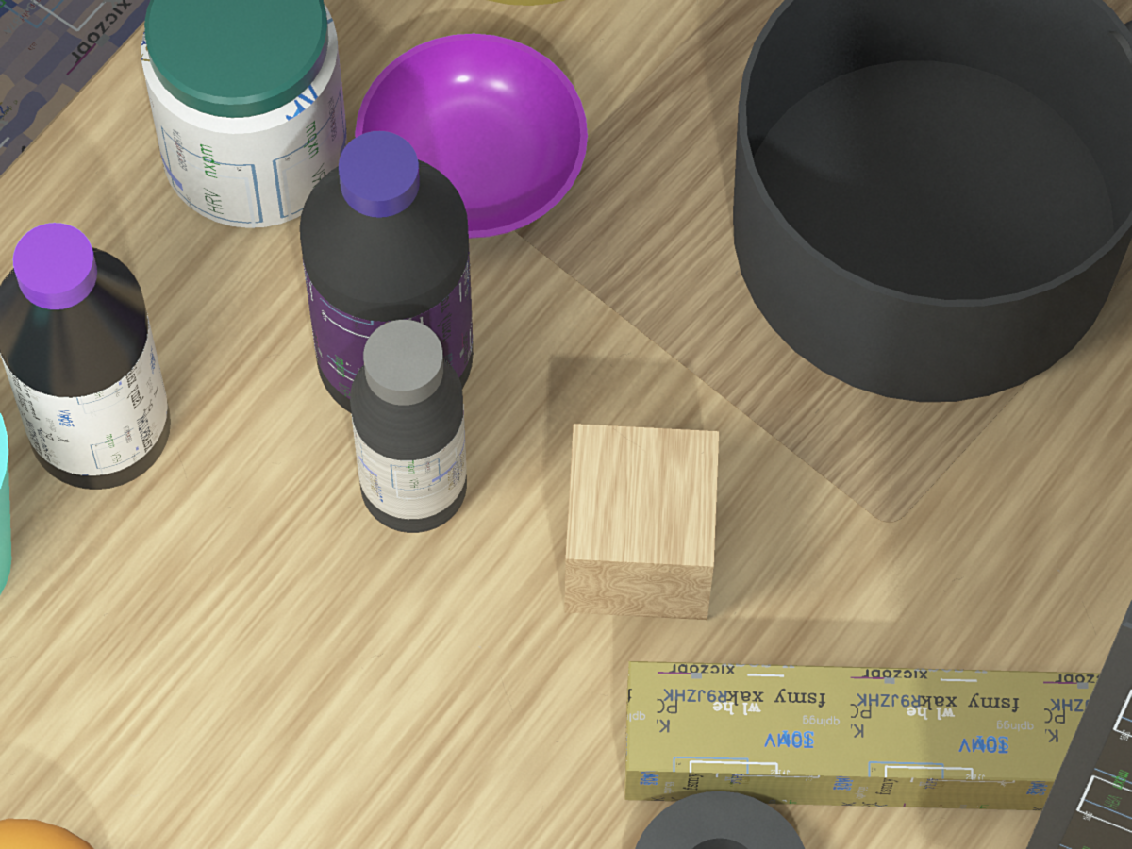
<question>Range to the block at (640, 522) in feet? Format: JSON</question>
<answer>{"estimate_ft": 4.5}</answer>
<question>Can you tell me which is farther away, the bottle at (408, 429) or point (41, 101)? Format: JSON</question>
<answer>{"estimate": "point (41, 101)"}</answer>
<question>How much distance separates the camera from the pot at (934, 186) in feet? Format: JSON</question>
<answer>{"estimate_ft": 4.9}</answer>
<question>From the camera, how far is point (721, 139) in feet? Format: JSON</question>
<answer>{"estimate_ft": 4.9}</answer>
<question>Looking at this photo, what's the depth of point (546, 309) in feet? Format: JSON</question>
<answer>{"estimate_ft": 4.8}</answer>
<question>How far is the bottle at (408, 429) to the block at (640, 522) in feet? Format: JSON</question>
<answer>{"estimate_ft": 0.3}</answer>
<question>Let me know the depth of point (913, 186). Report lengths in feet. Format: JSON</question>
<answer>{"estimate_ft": 4.9}</answer>
